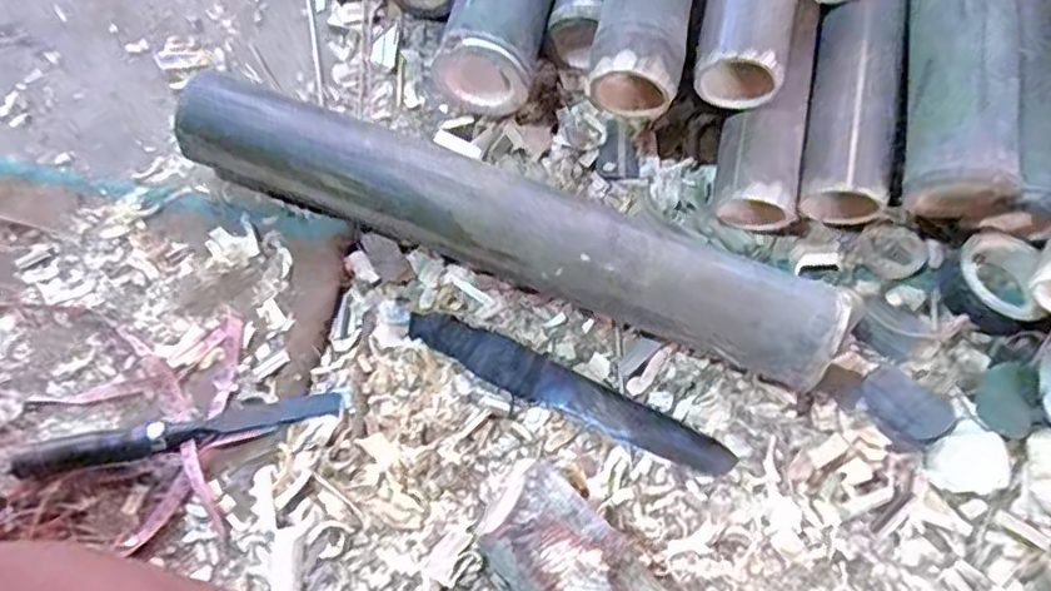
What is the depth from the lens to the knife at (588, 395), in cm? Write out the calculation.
Edges: (408, 318), (728, 471)
Physical size across the line of sight ≈ 26.9 cm
Size in pixels = √((728 - 408)² + (471 - 318)²) = 355 px
Focal length ≈ 730 px
Depth = focal length × physical size / size in pixels = 730 × 26.9 / 355 = 55.3 cm
